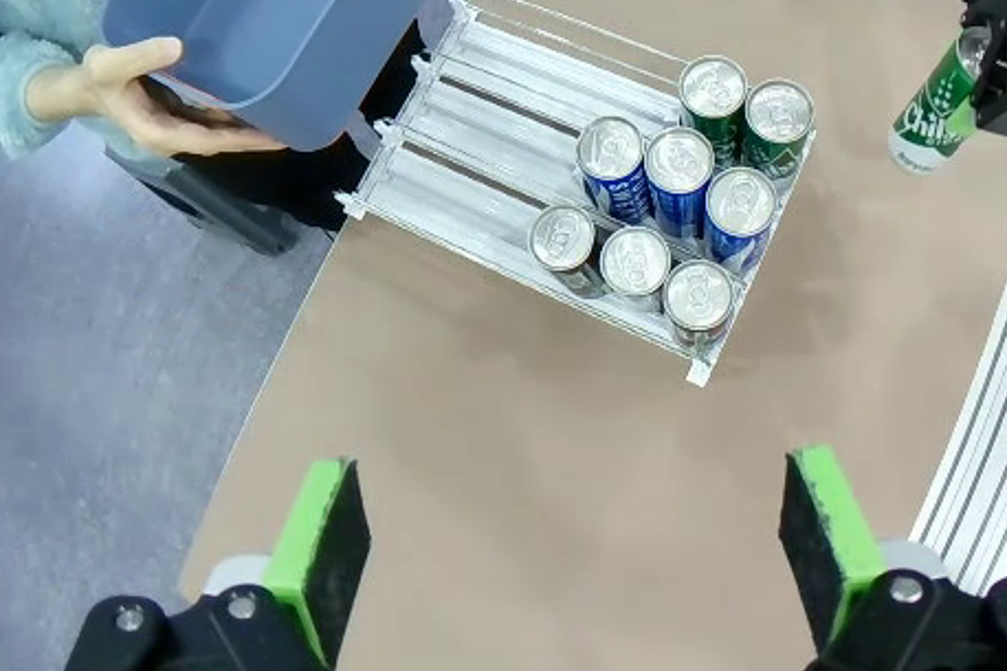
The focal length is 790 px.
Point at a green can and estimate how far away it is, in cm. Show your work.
Position in the image: (779, 117)
Opposite edges: (746, 127), (810, 131)
Size in pixels = sqrt((810 - 746)**2 + (131 - 127)**2) = 64 px
Actual size ~ 4.8 cm
Depth = focal length * actual size / size in pixels = 790 * 4.8 / 64 = 59.2 cm
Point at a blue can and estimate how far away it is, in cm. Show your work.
Position in the image: (676, 155)
Opposite edges: (649, 185), (706, 185)
Size in pixels = 706 - 649 = 57 px
Actual size ~ 4.1 cm
Depth = focal length * actual size / size in pixels = 790 * 4.1 / 57 = 56.8 cm
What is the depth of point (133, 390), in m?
1.686
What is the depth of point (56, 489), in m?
1.639
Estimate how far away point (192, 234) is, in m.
1.773
